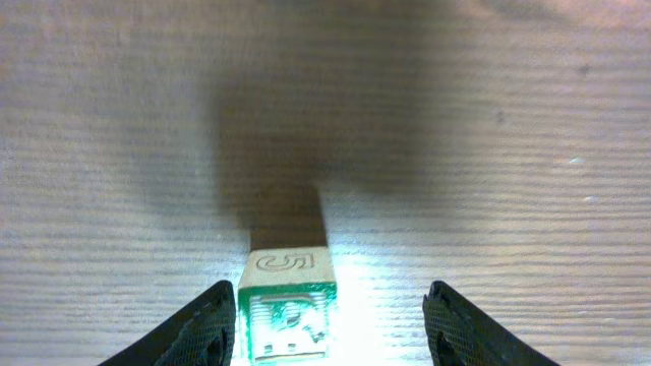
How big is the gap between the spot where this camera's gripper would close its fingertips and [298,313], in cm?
1.1

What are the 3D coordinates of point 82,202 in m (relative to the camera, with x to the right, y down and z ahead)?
(-0.088, 0.007, 0.117)

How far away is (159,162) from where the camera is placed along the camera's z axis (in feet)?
0.385

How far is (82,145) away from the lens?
0.374 feet

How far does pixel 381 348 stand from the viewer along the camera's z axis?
5.42 inches

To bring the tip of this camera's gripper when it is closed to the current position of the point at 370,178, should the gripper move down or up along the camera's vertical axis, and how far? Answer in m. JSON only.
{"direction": "up", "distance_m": 0.036}

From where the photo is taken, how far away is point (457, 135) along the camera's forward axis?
0.126 metres

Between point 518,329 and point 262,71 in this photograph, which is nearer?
point 262,71

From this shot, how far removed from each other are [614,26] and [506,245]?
0.308ft

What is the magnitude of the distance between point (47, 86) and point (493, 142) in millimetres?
161

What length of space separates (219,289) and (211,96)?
0.219ft

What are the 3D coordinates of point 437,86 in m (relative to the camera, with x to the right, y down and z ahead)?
(0.041, -0.036, 0.122)

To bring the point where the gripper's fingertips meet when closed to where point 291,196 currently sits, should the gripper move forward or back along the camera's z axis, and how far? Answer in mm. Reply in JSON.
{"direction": "forward", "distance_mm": 29}

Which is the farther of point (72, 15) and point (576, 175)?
point (576, 175)

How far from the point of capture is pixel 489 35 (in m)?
0.121

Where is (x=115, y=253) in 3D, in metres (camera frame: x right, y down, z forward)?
(-0.078, 0.026, 0.121)

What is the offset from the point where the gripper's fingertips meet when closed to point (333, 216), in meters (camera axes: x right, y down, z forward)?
(0.003, -0.021, 0.031)

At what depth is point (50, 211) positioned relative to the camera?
11.6 centimetres

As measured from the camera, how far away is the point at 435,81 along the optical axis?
12.2 centimetres

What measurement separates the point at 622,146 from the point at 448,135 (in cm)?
7.5

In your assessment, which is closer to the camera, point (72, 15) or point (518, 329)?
point (72, 15)

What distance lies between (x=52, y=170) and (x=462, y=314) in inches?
5.39

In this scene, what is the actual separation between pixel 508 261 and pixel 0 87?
0.645ft

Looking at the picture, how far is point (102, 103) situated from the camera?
0.369ft

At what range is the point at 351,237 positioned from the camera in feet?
0.422
